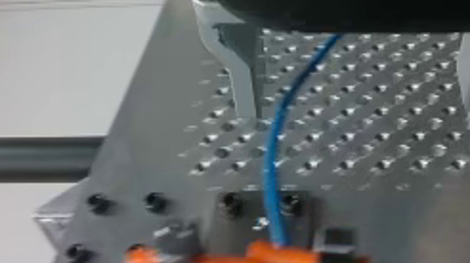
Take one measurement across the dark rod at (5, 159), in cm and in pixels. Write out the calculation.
Physical span ≈ 2.9 cm
Opposite edges: (5, 138), (5, 182)
Span in the image = 182 − 138 = 44 px
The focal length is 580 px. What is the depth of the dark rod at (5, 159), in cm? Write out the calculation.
Depth = focal length × physical span ÷ span in the image = 580 × 2.9 ÷ 44 = 38.2 cm
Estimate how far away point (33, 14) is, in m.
1.648
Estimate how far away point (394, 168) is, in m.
0.314
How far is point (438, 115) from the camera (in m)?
0.342
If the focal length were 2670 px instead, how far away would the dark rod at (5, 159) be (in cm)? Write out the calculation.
Depth = focal length × physical span ÷ span in the image = 2670 × 2.9 ÷ 44 = 176.0 cm
